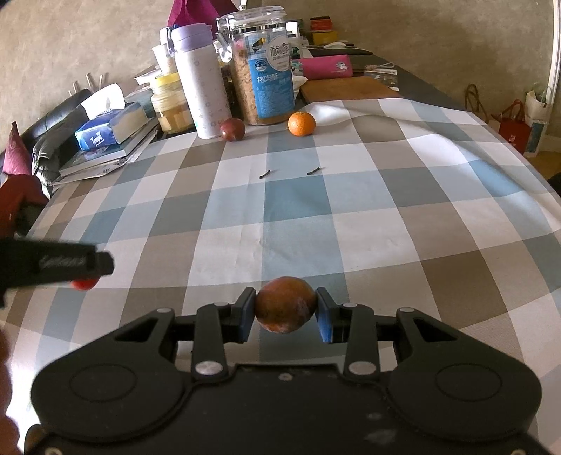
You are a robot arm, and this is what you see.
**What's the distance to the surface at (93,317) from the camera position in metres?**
0.191 m.

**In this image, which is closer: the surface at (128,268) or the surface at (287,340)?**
The surface at (287,340).

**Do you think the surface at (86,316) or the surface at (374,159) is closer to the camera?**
The surface at (86,316).

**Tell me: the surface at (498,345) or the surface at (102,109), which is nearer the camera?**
The surface at (498,345).

